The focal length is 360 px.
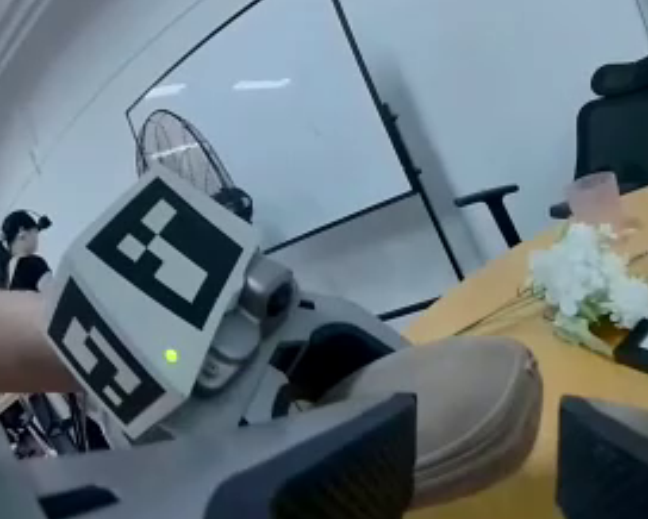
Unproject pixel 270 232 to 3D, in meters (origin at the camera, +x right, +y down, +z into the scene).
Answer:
(-0.221, -0.110, 1.570)

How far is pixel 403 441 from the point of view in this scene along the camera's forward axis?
10.4 cm

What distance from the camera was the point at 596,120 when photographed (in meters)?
0.954

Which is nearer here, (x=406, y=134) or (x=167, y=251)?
(x=167, y=251)

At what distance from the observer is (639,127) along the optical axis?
2.469ft

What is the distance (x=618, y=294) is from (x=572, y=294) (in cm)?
4.0

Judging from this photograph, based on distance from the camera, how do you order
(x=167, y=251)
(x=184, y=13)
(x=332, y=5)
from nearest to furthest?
(x=167, y=251) < (x=332, y=5) < (x=184, y=13)

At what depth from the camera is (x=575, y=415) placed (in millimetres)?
81

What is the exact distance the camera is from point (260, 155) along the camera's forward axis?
145.1cm

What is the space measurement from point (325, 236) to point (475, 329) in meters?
1.377

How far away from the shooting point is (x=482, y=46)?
1.200 metres

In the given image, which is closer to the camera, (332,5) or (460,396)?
(460,396)

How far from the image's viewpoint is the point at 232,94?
4.618 feet

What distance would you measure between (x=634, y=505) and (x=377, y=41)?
5.535ft

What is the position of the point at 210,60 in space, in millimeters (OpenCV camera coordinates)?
(-495, -755, 1396)

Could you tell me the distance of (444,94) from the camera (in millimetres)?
1352

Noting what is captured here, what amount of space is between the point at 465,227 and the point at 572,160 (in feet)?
1.861

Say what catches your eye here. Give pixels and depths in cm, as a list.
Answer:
- case (458, 417): 12.9 cm
